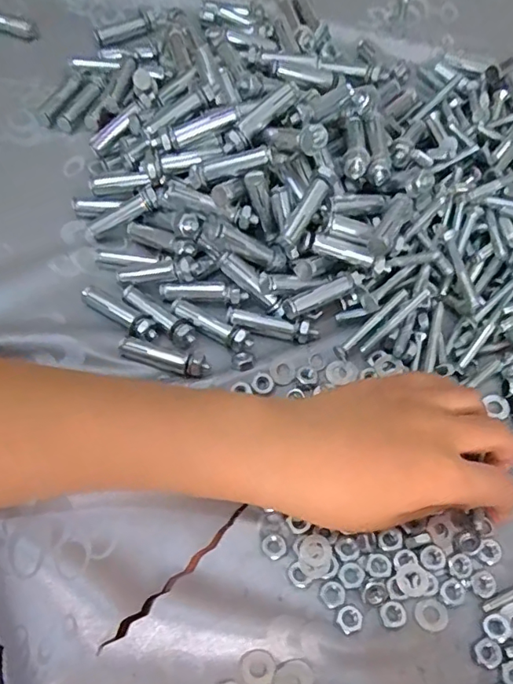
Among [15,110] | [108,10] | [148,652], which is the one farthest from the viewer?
[108,10]

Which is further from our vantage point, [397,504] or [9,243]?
[9,243]

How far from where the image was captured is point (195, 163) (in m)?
0.34

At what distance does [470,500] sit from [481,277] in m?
0.16

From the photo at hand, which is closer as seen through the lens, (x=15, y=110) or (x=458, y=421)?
(x=458, y=421)

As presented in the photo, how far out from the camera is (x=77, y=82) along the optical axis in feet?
1.41

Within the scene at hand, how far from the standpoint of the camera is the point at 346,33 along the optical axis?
47.6 cm

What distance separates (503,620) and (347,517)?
10.0 cm

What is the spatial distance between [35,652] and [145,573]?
0.212 feet

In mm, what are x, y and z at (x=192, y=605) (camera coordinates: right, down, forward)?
(-32, 133, 241)

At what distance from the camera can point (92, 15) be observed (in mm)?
494

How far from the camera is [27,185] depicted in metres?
0.38

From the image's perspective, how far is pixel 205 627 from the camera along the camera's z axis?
238 mm

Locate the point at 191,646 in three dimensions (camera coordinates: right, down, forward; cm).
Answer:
(-3.2, 15.0, 23.3)

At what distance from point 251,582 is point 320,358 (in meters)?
0.14

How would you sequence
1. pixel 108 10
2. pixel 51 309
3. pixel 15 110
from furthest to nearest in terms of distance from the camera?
pixel 108 10
pixel 15 110
pixel 51 309

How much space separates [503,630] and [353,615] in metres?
0.07

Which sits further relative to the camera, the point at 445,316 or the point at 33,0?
the point at 33,0

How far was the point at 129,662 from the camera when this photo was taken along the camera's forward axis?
8.97 inches

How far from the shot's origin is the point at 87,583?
24.3cm

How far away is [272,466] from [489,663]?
14.8cm

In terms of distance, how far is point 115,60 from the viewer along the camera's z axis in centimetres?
44.7

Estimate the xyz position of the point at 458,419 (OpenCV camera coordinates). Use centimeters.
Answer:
(9.6, 4.0, 25.2)
